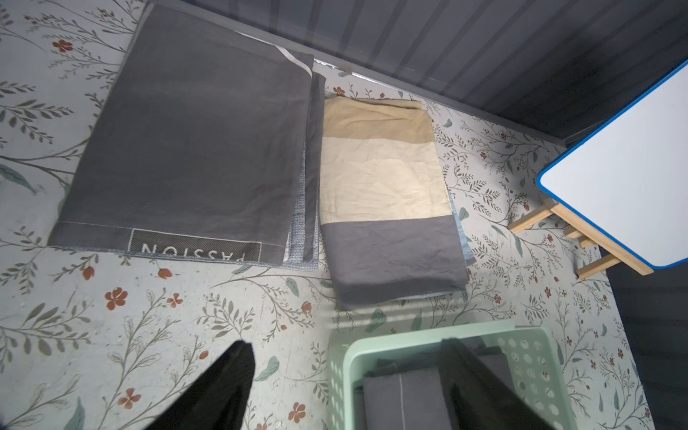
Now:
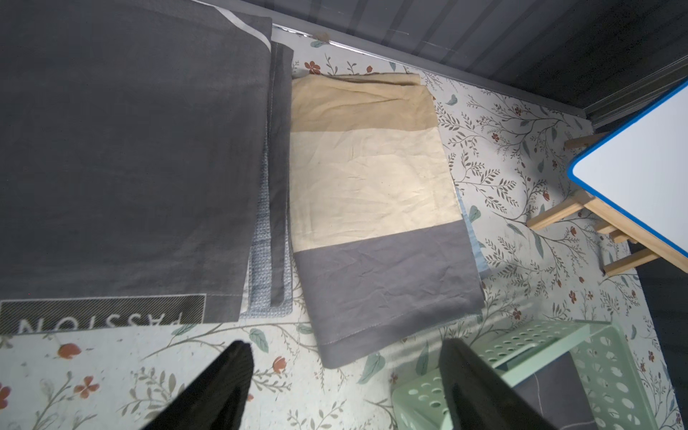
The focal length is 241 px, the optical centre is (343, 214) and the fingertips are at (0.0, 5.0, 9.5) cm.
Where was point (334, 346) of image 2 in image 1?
[348, 294]
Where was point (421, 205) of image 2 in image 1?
[420, 200]
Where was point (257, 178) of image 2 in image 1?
[298, 167]
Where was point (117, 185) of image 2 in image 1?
[205, 162]
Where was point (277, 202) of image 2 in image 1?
[311, 186]
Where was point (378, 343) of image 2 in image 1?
[383, 297]
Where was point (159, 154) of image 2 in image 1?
[233, 144]
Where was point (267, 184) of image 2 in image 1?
[304, 172]
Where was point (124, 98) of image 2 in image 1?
[212, 104]
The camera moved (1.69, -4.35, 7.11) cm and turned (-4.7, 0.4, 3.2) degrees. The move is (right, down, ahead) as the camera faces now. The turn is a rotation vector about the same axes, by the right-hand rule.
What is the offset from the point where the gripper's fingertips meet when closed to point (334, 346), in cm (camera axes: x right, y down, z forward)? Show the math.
In image 1: (348, 294)
Lens distortion: small
With the camera's turn undone = (348, 294) rotated by (4.7, -0.4, -3.2) degrees = (350, 272)
Shift in y = 272 - 346 = -74 px
Pixels from centre = 272 - 214 = 58 px
Depth = (focal length * move down - pixels from centre * move ahead) / shift = (241 * (-4.35) - 58 * 7.11) / (-74) = (-1048.35 - 412.38) / (-74) = -1460.73 / (-74) = 19.7 cm
Right of the camera ~ -0.8 cm
Down from the camera ~ 10.1 cm
Offset = (right, down, depth) - fingertips = (-0.8, 10.1, 19.7) - (0.0, 5.0, 9.5) = (-0.8, 5.1, 10.2) cm
Between the fingers? no
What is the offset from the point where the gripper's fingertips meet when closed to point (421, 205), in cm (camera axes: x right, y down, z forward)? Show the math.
In image 1: (420, 200)
Lens distortion: small
With the camera's turn undone = (420, 200) rotated by (4.7, -0.4, -3.2) degrees = (417, 176)
Shift in y = 176 - 205 = -29 px
Pixels from centre = 176 - 214 = -38 px
Depth = (focal length * move down - pixels from centre * move ahead) / shift = (241 * (-4.35) - (-38) * 7.11) / (-29) = (-1048.35 - (-270.18)) / (-29) = -778.17 / (-29) = 26.8 cm
Right of the camera = (x - centre x) * depth / focal length = (421 - 343) * 26.8 / 241 = 8.7 cm
Down from the camera = (y - centre y) * depth / focal length = (205 - 214) * 26.8 / 241 = -1.0 cm
Offset = (right, down, depth) - fingertips = (8.7, -1.0, 26.8) - (0.0, 5.0, 9.5) = (8.7, -6.0, 17.3) cm
Between the fingers? no
